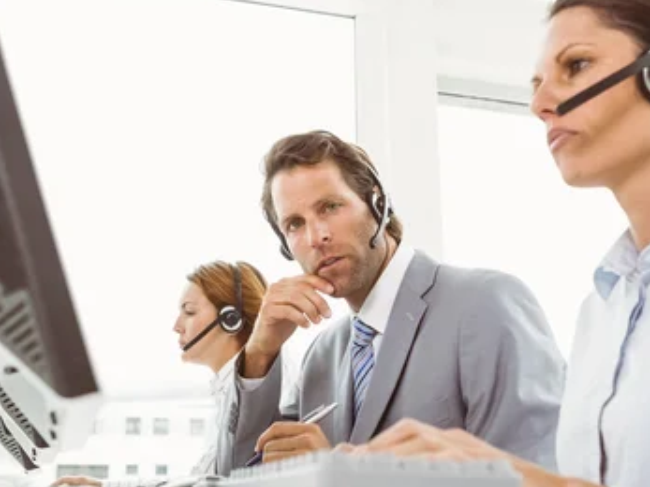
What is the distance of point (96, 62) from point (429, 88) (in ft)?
3.58

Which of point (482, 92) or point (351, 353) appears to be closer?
point (351, 353)

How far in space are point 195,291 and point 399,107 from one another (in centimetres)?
96

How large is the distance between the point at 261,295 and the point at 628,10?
1457 millimetres

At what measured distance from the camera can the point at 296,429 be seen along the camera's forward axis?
1.25 metres

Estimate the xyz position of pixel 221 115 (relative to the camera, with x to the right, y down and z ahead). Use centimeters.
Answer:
(-33, -41, 284)

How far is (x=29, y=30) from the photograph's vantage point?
108 inches

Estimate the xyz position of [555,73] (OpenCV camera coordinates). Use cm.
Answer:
(33, -24, 122)

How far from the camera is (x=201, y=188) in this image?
2.77 m

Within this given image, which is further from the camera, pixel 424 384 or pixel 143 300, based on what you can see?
pixel 143 300

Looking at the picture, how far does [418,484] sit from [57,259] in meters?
0.25

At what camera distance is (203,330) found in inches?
96.9

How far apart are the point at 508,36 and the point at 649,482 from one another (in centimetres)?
247

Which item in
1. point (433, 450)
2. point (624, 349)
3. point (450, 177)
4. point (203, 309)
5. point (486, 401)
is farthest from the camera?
point (450, 177)

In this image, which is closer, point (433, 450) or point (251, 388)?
point (433, 450)

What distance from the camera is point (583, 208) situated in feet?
10.5

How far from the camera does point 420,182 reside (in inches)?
113

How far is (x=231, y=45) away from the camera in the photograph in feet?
9.66

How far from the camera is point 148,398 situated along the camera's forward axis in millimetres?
2658

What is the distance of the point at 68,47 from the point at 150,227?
624mm

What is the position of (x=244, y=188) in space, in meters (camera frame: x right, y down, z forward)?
(-0.26, -0.18, 2.81)

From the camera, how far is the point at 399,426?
68 cm

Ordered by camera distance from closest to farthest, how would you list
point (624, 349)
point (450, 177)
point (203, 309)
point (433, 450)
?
1. point (433, 450)
2. point (624, 349)
3. point (203, 309)
4. point (450, 177)
